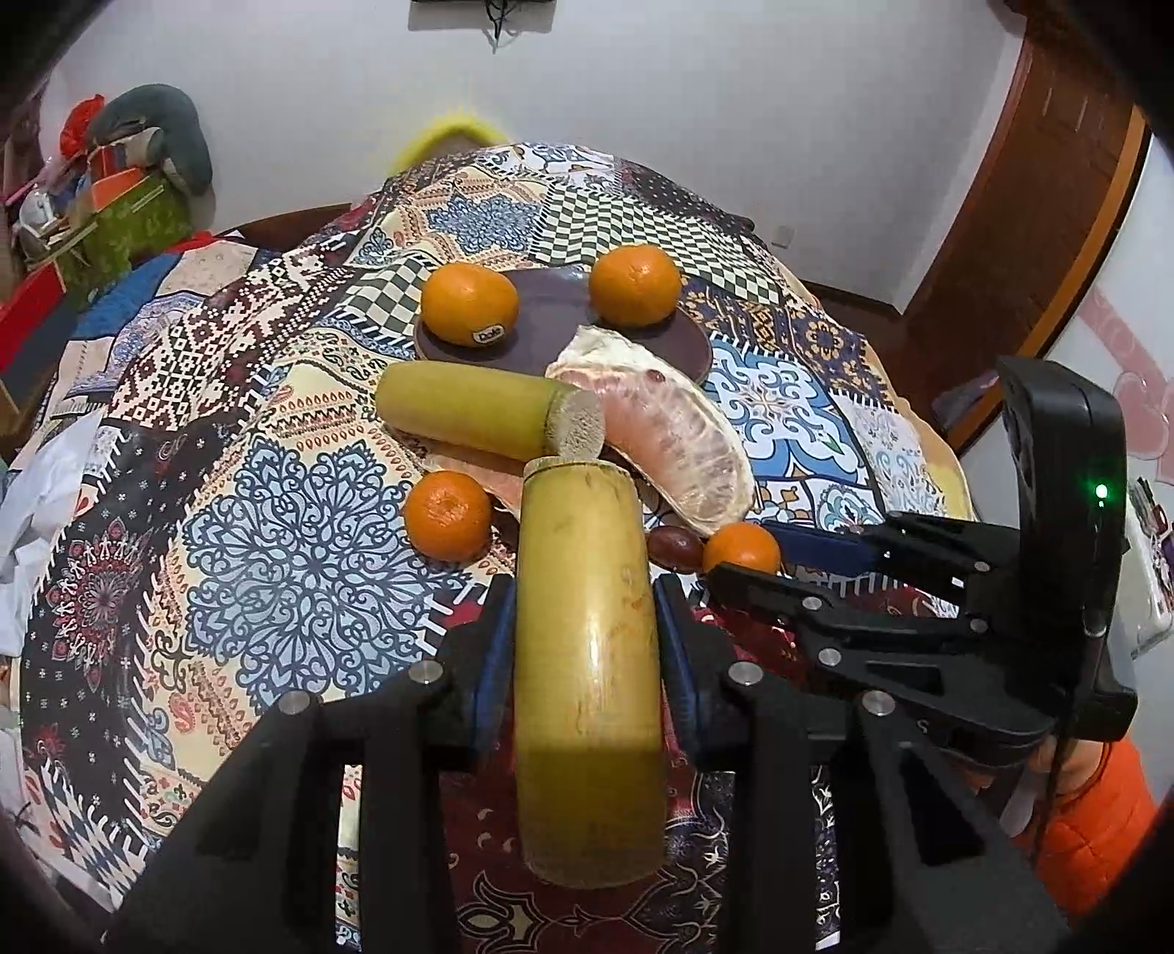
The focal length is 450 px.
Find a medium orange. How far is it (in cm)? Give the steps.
Location: (446, 508)
Edge pixels: (446, 471), (446, 561)
Apparent span = 561 - 471 = 90 px
Actual span ~ 3.6 cm
Depth = focal length * actual span / apparent span = 450 * 3.6 / 90 = 18.0 cm
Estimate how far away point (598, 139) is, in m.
1.14
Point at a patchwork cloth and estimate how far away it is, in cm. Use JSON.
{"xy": [234, 561], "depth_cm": 14.3}
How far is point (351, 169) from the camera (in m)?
1.03
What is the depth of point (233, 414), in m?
0.20
